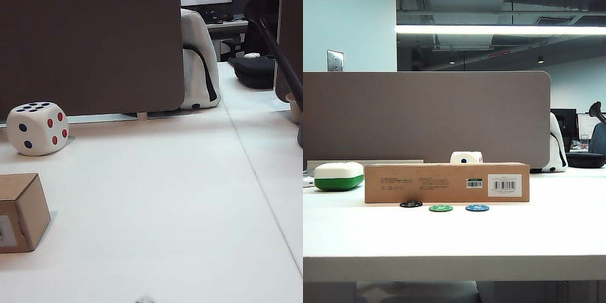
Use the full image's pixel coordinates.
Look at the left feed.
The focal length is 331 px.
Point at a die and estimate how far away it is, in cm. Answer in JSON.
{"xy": [38, 128], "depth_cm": 58.2}
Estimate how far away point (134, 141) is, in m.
0.643
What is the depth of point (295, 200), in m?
0.425
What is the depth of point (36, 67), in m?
0.700
